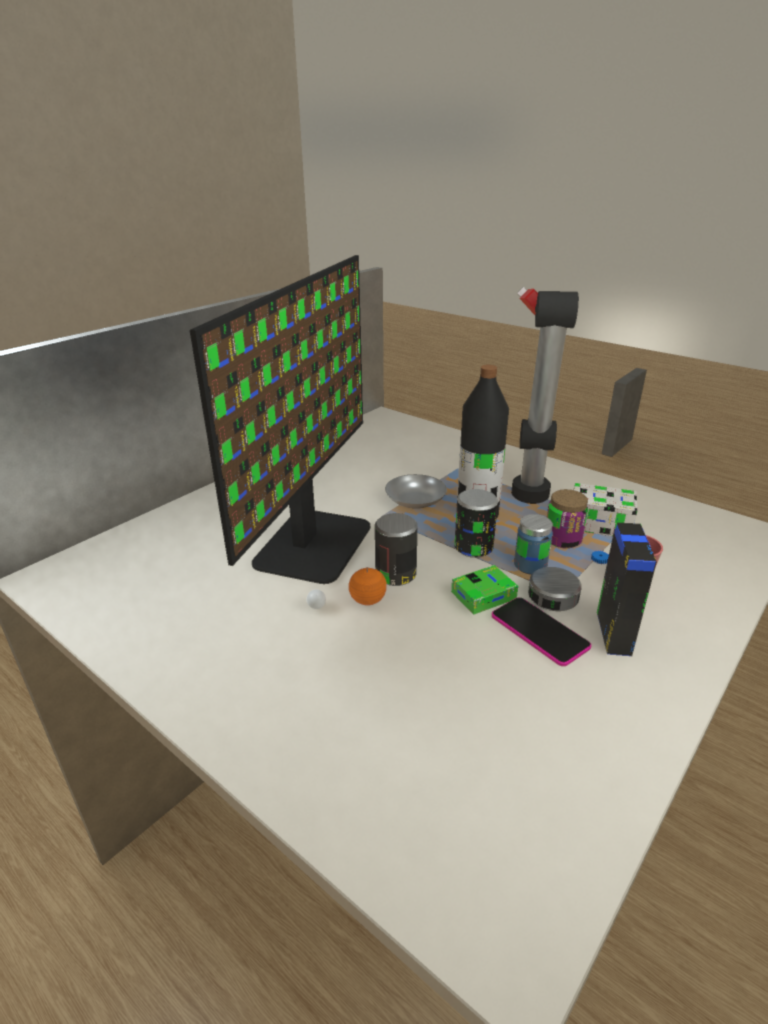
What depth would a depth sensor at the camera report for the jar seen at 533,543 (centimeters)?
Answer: 109.4
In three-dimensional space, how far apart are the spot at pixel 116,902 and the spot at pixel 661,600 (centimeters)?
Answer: 141.1
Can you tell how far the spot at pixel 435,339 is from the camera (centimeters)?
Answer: 554.2
